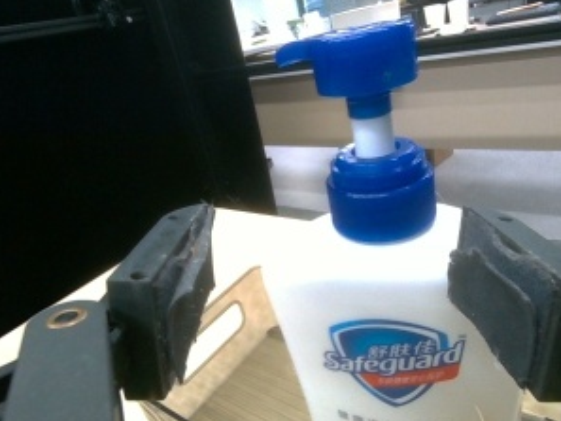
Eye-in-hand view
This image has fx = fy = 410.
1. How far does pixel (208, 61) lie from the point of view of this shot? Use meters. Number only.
1.48
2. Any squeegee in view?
Nope
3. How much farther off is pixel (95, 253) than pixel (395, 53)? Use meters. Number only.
1.33
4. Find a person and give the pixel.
Person not found
